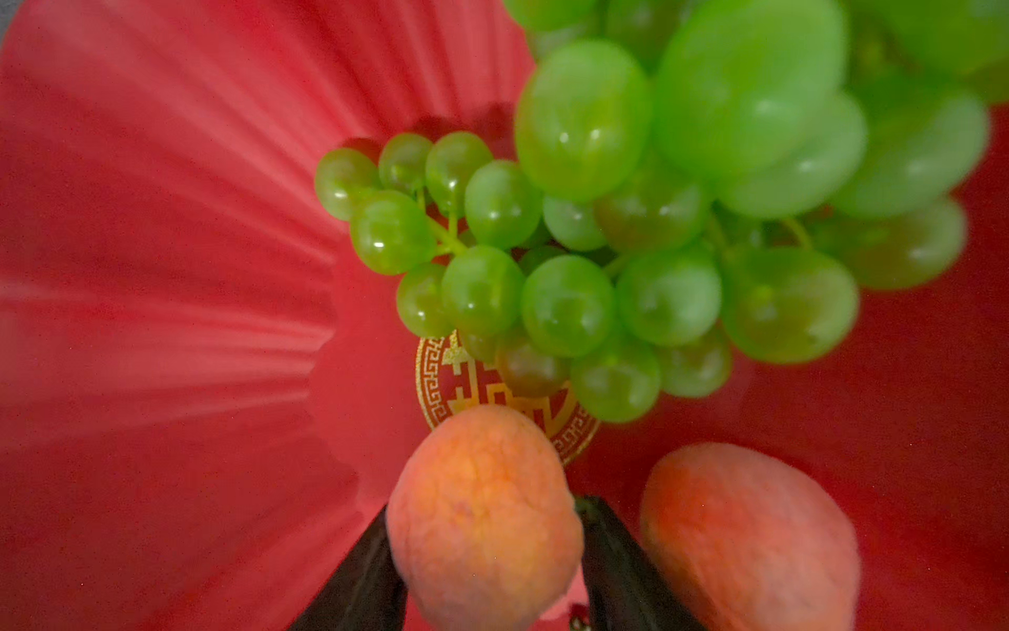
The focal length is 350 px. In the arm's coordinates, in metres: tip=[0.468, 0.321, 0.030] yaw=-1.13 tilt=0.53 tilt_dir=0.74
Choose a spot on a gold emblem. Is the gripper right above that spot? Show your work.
Gold emblem: pixel (431, 383)
Where the gripper would land: (495, 516)
Offset right in the image ≈ -0.023 m
Offset up in the image ≈ 0.031 m
Image right, in the arm's axes = (cos(yaw), sin(yaw)) = (cos(-1.13), sin(-1.13)) = (0.427, -0.904)
Image up, in the arm's axes = (-sin(yaw), cos(yaw)) = (0.904, 0.427)
Move = offset right × image right + offset up × image up = -0.023 × (0.427, -0.904) + 0.031 × (0.904, 0.427) = (0.018, 0.034) m
Target = tip + move = (0.468, 0.321) + (0.018, 0.034) = (0.486, 0.355) m
Distance to move = √(0.018² + 0.034²) = 0.038 m
Lined up (within 0.02 m)? 0.038 ≥ 0.02, so no
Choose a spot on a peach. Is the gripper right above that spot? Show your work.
Peach: pixel (484, 519)
Where the gripper would land: (495, 516)
Offset right in the image ≈ 0.003 m
Offset up in the image ≈ 0.015 m
Image right, in the arm's axes = (cos(yaw), sin(yaw)) = (cos(-1.13), sin(-1.13)) = (0.427, -0.904)
Image up, in the arm's axes = (-sin(yaw), cos(yaw)) = (0.904, 0.427)
Move = offset right × image right + offset up × image up = 0.003 × (0.427, -0.904) + 0.015 × (0.904, 0.427) = (0.015, 0.004) m
Target = tip + move = (0.468, 0.321) + (0.015, 0.004) = (0.483, 0.325) m
Distance to move = √(0.015² + 0.004²) = 0.016 m
Lined up (within 0.02 m)? 0.016 < 0.02, so yes
